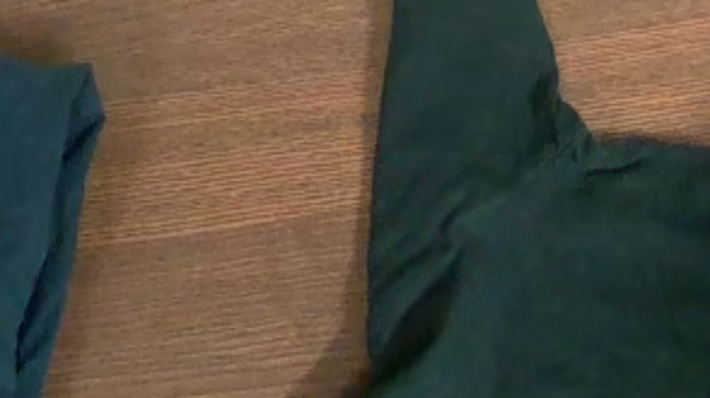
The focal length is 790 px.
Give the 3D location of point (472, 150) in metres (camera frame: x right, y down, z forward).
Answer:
(0.052, -0.022, 0.346)

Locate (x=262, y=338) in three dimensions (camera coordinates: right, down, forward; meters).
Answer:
(-0.040, 0.060, 0.348)

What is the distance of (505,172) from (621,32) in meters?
0.086

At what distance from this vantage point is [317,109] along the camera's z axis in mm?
358

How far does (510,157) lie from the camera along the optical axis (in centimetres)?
34.5

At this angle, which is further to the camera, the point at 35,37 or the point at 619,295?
the point at 35,37

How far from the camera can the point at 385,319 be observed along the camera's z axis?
33.4 cm

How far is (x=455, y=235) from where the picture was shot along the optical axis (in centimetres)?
34.2

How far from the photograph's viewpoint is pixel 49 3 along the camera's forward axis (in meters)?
0.373

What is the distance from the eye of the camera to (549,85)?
0.349m

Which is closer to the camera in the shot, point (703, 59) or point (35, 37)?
point (703, 59)

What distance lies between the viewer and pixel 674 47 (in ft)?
1.142

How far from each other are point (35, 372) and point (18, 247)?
0.062 meters

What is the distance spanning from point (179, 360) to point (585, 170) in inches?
7.70

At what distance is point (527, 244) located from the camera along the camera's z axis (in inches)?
13.44

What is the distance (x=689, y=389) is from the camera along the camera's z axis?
33.1 centimetres

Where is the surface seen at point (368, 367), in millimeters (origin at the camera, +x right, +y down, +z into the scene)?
(6, 72, 343)

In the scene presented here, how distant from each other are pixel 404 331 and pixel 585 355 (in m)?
0.078

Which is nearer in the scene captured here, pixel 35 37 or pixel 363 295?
pixel 363 295

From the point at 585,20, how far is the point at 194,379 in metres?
0.237

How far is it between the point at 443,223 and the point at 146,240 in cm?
13.2
